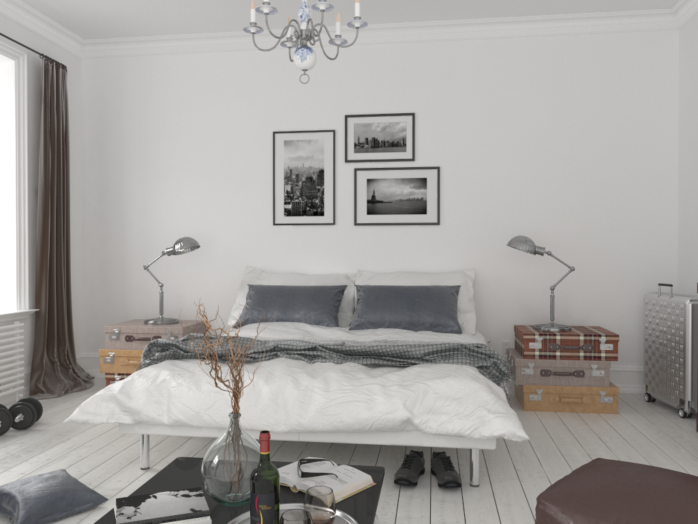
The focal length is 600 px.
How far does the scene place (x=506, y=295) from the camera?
4995 mm

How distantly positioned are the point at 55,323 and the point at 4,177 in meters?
1.21

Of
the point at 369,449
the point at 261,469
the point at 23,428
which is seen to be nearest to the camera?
the point at 261,469

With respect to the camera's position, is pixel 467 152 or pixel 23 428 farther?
pixel 467 152

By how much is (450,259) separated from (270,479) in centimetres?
363

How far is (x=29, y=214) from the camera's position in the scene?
480 cm

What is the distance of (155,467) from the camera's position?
3.15 metres

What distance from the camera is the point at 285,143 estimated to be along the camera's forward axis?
5231 millimetres

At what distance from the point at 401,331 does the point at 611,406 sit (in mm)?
1537

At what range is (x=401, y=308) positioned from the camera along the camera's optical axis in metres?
4.45

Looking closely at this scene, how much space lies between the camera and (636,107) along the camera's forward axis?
4840mm

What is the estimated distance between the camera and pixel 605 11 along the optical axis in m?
4.78

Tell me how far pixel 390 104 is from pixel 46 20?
2877 mm

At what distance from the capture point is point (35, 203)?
487cm

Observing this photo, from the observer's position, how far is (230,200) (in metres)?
5.31

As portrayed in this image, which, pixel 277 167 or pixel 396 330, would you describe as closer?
pixel 396 330

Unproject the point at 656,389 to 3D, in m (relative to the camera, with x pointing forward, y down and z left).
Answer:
(4.41, 0.93, -2.25)

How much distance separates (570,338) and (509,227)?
113 centimetres

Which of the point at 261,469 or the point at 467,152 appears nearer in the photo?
the point at 261,469

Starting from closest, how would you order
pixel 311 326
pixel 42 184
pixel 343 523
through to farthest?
pixel 343 523, pixel 311 326, pixel 42 184

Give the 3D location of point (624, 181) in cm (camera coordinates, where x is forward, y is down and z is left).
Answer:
(486, -65, -222)

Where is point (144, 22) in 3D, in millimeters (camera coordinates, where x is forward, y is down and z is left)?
(4989, -1977, 1685)

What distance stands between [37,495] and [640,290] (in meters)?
4.39
